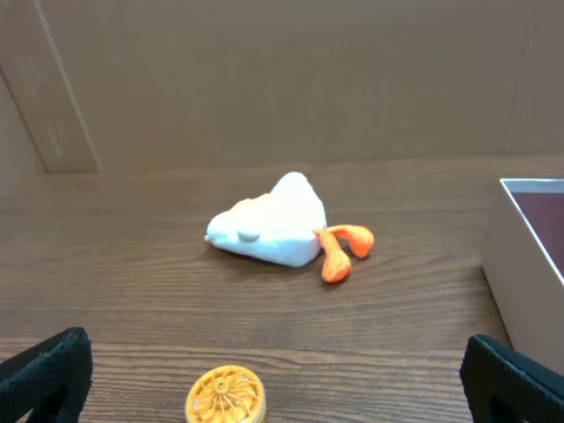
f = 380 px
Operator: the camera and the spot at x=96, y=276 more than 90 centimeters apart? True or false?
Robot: false
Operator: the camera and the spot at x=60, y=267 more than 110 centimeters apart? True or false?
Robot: false
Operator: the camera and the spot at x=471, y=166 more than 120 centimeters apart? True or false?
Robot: false
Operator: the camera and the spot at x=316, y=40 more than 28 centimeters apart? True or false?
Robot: true
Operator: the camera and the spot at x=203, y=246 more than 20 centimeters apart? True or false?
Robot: true
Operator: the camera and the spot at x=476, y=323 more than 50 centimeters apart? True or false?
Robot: false
